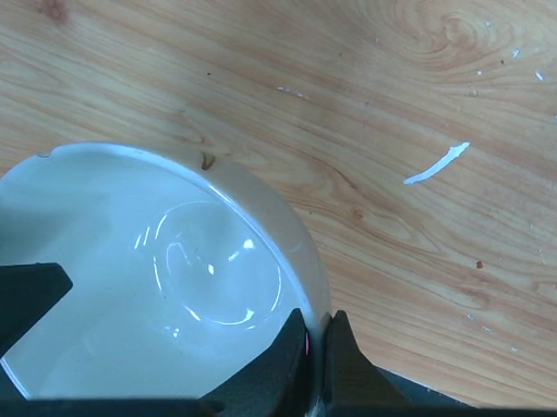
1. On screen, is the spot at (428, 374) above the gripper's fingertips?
no
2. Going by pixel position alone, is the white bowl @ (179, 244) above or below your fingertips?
above
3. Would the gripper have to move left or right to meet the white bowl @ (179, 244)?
left
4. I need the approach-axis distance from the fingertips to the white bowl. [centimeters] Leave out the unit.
4
